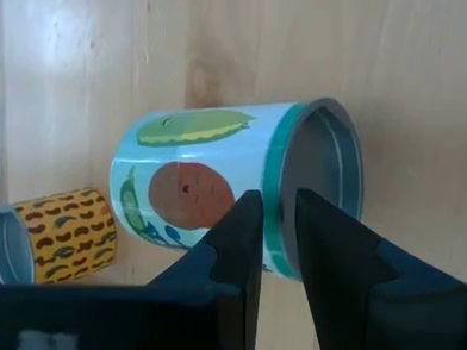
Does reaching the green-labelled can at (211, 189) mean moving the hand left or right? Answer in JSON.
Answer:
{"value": "left"}
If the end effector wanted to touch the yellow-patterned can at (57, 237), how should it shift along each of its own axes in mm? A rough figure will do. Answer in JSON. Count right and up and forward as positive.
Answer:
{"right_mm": -124, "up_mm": -85, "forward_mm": 109}
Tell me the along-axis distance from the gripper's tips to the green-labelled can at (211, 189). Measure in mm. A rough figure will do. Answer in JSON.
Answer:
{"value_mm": 13}
